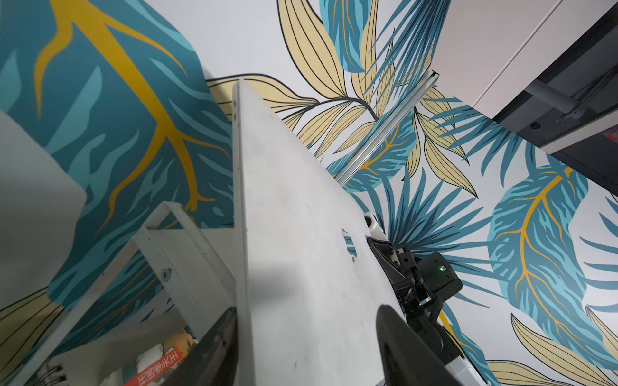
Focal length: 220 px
- Robot, how far forward along the gripper's pointing direction is the lid located at [301, 234] from your fingertips (inches)? Tell me briefly.
- 2.4 inches from the fingertips.
- How far do the fingertips need to slide left or right to match up with the lid located at [301, 234] (inches)? Tell me briefly.
- About 0.2 inches to the left, I think.
